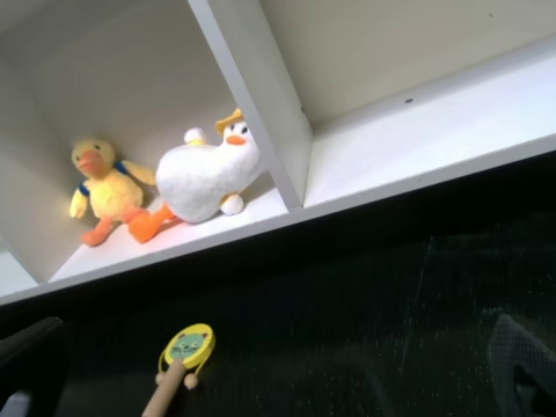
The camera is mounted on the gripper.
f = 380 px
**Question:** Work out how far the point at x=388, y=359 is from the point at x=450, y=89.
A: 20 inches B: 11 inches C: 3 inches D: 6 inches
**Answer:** B: 11 inches

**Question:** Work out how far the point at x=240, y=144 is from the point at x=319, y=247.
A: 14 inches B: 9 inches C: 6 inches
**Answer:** C: 6 inches

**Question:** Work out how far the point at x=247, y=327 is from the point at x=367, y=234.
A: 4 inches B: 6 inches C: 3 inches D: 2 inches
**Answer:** B: 6 inches

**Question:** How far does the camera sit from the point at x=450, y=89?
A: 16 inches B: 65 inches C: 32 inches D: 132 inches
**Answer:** A: 16 inches

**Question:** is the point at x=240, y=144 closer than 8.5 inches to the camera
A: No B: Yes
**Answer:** A: No

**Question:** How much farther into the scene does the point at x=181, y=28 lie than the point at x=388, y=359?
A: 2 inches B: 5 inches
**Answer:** B: 5 inches

